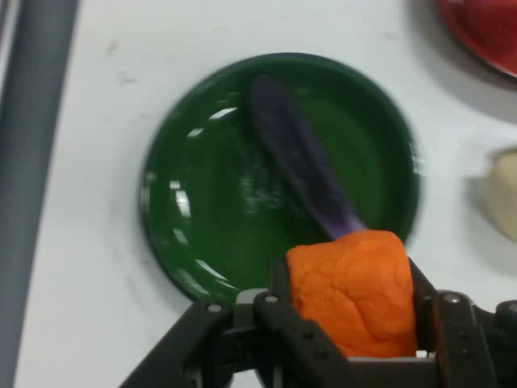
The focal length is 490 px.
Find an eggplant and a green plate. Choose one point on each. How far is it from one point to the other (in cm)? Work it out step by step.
Eggplant: at (303, 161), depth ≈ 36.1 cm
Green plate: at (185, 242), depth ≈ 38.5 cm
Offset across the image ≈ 11.0 cm
Depth offset = 38.5 - 36.1 = 2.4 cm
Straight-line distance = √(offset across the image² + depth offset²) = √(11.0² + 2.4²) = 11.3 cm
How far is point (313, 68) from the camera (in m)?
0.395
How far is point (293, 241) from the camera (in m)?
0.380
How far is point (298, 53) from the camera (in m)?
0.403
